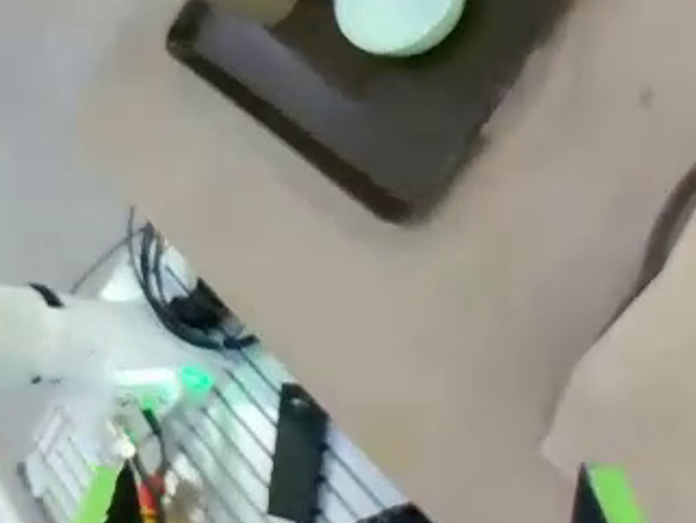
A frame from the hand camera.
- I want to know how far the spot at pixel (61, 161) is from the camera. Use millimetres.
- 2554 mm, roughly.
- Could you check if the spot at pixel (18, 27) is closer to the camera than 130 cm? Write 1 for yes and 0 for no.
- 0
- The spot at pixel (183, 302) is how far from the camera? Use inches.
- Depth: 36.6 in.
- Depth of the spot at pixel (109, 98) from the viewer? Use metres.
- I'd say 0.903 m.
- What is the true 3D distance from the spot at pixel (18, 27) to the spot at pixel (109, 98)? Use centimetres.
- Around 242.8 cm.
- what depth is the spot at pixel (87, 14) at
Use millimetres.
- 2653 mm, roughly.
